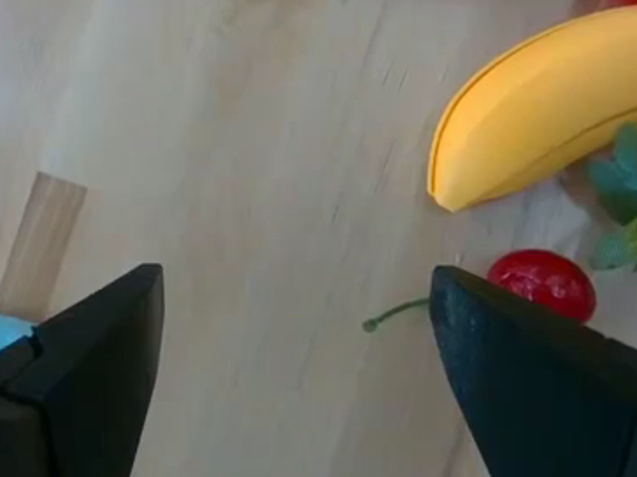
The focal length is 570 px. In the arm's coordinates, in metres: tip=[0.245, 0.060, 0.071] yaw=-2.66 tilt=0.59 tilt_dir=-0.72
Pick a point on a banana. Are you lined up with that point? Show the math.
Banana: pixel (611, 90)
Where the gripper would land: (335, 293)
Gap right in the image ≈ 0.072 m
Gap up in the image ≈ 0.048 m
Image right, in the arm's axes = (cos(yaw), sin(yaw)) = (cos(-2.66), sin(-2.66)) = (-0.886, -0.463)
Image up, in the arm's axes = (-sin(yaw), cos(yaw)) = (0.463, -0.886)
Move = gap right × image right + gap up × image up = 0.072 × (-0.886, -0.463) + 0.048 × (0.463, -0.886) = (-0.042, -0.076) m
Goal = tip + move = (0.245, 0.060) + (-0.042, -0.076) = (0.203, -0.016) m
Distance to move = √((-0.042)² + (-0.076)²) = 0.087 m
Lined up (within 0.02 m)? 0.087 ≥ 0.02, so no
